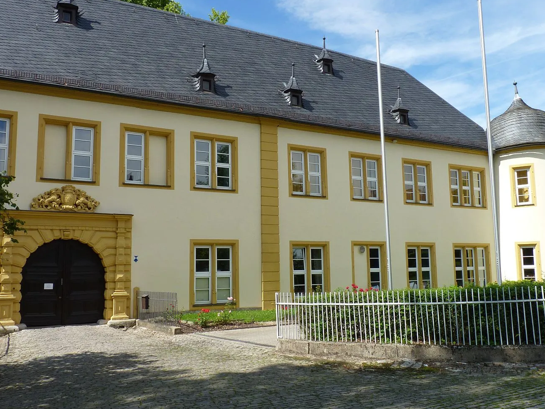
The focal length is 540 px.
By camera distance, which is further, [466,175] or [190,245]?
[466,175]

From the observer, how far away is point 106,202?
15613 mm

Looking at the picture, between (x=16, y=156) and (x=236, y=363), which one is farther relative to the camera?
(x=16, y=156)

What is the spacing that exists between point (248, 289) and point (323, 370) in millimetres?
9377

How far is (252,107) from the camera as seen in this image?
1840cm

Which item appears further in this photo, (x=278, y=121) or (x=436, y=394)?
(x=278, y=121)

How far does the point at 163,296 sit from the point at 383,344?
8.19 metres

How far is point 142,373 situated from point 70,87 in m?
10.0

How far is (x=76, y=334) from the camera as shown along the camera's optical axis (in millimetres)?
12918

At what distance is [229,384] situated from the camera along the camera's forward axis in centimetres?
722

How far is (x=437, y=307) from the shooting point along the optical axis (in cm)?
882

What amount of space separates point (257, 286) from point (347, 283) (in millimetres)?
3709

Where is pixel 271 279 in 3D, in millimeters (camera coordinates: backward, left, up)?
(-18006, 20, -2492)

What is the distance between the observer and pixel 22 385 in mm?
7496

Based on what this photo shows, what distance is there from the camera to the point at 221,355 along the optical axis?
975 centimetres

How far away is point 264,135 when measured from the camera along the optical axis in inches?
732

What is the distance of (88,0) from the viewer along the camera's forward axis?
66.4 ft

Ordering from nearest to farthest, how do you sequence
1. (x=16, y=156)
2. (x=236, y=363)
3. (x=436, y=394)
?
(x=436, y=394)
(x=236, y=363)
(x=16, y=156)

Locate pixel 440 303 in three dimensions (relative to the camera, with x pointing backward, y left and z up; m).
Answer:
(-8.77, -2.75, -1.62)

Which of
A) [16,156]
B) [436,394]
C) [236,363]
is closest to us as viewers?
[436,394]

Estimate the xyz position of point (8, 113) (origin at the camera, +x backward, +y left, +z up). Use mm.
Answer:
(-14723, 7116, 2445)

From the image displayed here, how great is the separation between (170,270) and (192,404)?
10.3m

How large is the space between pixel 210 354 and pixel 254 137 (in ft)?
32.9
